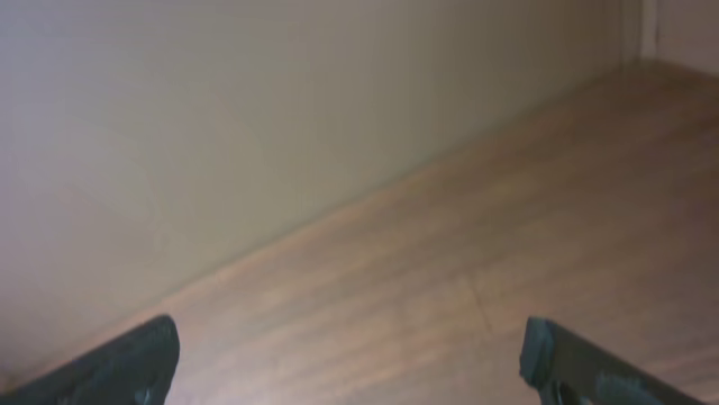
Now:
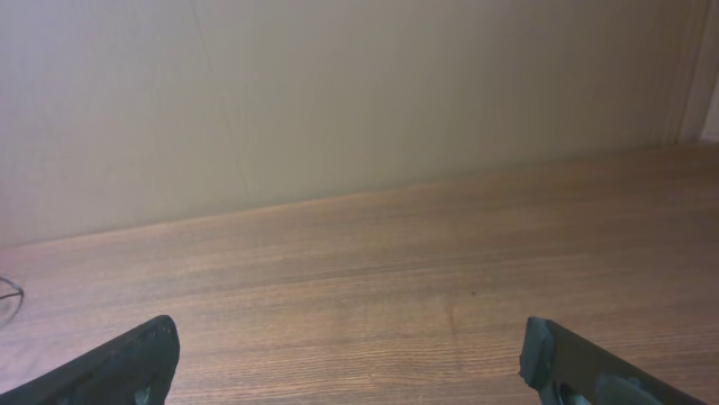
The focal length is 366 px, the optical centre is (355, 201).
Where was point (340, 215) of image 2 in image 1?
[365, 221]
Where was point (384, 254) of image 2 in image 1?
[412, 250]
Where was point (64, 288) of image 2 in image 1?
[182, 346]
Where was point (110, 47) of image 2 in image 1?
[134, 153]
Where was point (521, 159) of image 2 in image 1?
[496, 123]
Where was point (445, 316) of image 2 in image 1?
[470, 292]
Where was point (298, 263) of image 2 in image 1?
[349, 276]
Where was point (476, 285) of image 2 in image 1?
[486, 260]
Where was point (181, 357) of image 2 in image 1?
[300, 374]
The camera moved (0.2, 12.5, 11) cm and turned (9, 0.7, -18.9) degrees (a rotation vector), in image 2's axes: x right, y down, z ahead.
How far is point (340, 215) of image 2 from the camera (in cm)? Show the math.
Match in image 1: (365, 221)
Lens distortion: small
With the camera's turn undone = (365, 221) rotated by (-9, -0.7, 18.9) degrees = (344, 280)
Parallax in y = 280 − 215 = 65 px
Pixels from centre = 280 − 201 = 79 px
Depth = (focal length × move down − pixels from centre × move ahead) ÷ parallax = (366 × 12.5 − 79 × 11) ÷ 65 = (4575 − 869) ÷ 65 = 3706 ÷ 65 = 57.0 cm
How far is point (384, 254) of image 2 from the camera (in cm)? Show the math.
Match in image 1: (412, 250)
Lens distortion: small
With the camera's turn undone = (412, 250) rotated by (-9, -0.7, 18.9) degrees = (380, 325)
Parallax in y = 325 − 254 = 71 px
Pixels from centre = 325 − 201 = 124 px
Depth = (focal length × move down − pixels from centre × move ahead) ÷ parallax = (366 × 12.5 − 124 × 11) ÷ 71 = (4575 − 1364) ÷ 71 = 3211 ÷ 71 = 45.2 cm
